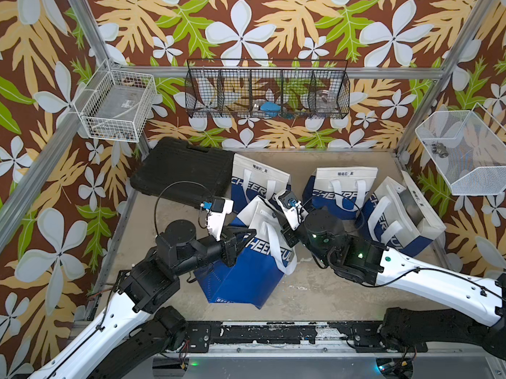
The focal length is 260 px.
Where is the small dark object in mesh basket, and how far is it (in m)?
(439, 149), 0.865 m
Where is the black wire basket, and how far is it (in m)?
(252, 88), 0.992 m
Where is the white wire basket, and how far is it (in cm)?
(113, 103), 87.1 cm
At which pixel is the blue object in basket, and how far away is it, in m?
(270, 108), 0.964 m
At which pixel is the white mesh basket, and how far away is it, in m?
(473, 156), 0.835 m
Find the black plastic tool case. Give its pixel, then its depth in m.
(175, 171), 1.052 m
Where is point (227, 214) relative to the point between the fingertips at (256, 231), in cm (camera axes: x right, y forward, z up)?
-6.2, -6.0, 4.8
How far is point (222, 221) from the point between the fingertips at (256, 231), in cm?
10.4
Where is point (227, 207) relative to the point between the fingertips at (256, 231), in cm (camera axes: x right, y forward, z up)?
-6.1, -6.3, 6.3
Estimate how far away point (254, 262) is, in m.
0.657
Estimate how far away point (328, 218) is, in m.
0.520
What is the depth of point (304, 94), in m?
1.004
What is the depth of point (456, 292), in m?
0.437
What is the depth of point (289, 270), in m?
0.719
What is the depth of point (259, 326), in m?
0.782
